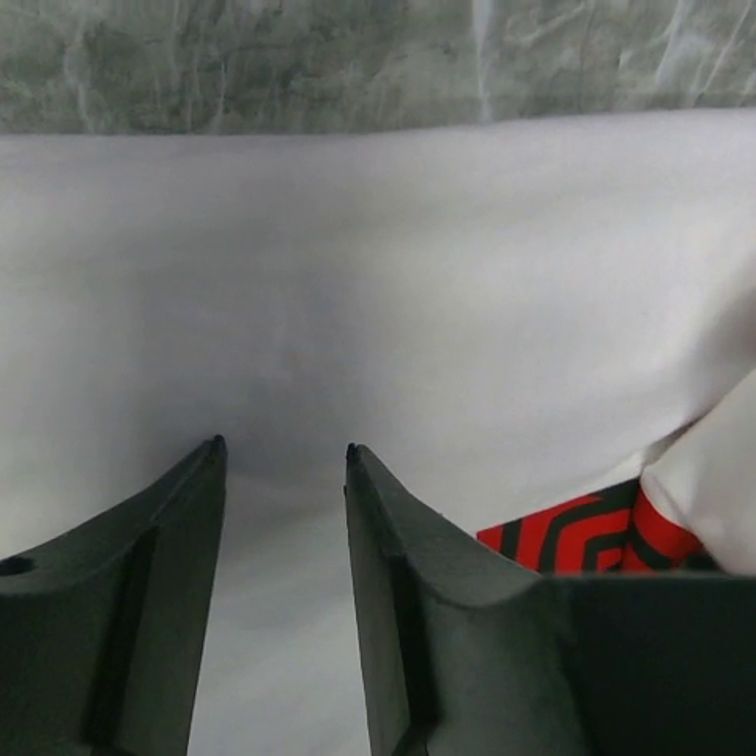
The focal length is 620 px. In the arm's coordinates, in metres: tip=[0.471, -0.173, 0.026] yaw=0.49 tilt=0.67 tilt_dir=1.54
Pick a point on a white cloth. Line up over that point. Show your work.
White cloth: at (507, 306)
Where the gripper would land: (271, 440)
Gap right in the picture ≈ 0.068 m
Gap up in the picture ≈ 0.032 m
Picture right, in the arm's axes = (cos(yaw), sin(yaw)) = (cos(0.49), sin(0.49)) = (0.882, 0.471)
Picture up, in the arm's axes = (-sin(yaw), cos(yaw)) = (-0.471, 0.882)
Move = gap right × picture right + gap up × picture up = 0.068 × (0.882, 0.471) + 0.032 × (-0.471, 0.882) = (0.045, 0.060) m
Target = tip + move = (0.471, -0.173) + (0.045, 0.060) = (0.516, -0.113) m
Distance to move = √(0.045² + 0.060²) = 0.075 m
Lined up already (within 0.02 m)? 0.075 ≥ 0.02, so no
